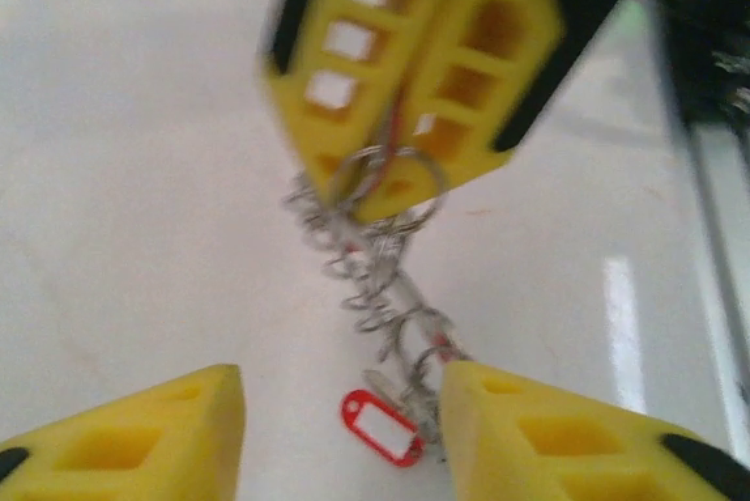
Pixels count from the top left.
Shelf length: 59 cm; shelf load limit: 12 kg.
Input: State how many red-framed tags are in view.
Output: There is one red-framed tag in view.
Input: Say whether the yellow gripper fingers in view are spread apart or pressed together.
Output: Spread apart
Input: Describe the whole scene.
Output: Yellow gripper fingers with rectangular openings reach in over a pale, glossy surface. Between them is a bunch of metal rings and a coiled wire, with a red-framed tag at the lower end. A dark, blurry area runs along the right side.
Input: The small tag at (383, 425) within 30 cm of the fingers' ends?
Output: Yes
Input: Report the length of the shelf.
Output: The shelf is 59 cm long.
